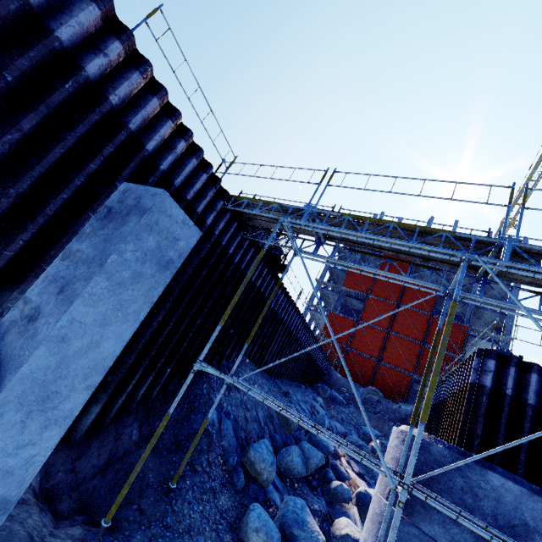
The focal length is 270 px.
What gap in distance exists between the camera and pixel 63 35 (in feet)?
13.8

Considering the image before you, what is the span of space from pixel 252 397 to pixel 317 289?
33285 millimetres

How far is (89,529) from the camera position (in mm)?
4879

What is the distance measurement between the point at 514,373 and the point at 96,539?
11165 mm

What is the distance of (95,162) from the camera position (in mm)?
5020

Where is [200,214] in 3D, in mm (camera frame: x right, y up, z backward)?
(-2003, 1595, -7676)

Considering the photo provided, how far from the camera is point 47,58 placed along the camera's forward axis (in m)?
4.16

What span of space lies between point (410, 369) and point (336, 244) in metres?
22.2

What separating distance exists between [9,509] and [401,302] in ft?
128

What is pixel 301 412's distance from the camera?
14.8 meters

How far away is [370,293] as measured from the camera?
3784 centimetres

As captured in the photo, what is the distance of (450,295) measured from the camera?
612 cm

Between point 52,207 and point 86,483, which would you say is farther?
point 86,483

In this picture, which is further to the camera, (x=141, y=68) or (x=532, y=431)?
(x=532, y=431)

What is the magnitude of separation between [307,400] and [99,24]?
18.7 m

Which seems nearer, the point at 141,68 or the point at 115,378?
the point at 141,68

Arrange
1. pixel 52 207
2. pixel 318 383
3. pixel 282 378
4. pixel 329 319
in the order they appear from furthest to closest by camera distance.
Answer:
pixel 329 319 → pixel 318 383 → pixel 282 378 → pixel 52 207

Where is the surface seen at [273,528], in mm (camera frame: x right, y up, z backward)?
(66, -5691, -6000)

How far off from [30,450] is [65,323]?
0.95m

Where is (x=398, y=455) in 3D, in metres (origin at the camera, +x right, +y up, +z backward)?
(2.92, -4.22, -6.20)

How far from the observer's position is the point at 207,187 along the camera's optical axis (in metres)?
7.55

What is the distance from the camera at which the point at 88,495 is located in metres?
5.63

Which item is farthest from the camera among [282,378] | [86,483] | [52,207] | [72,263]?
[282,378]
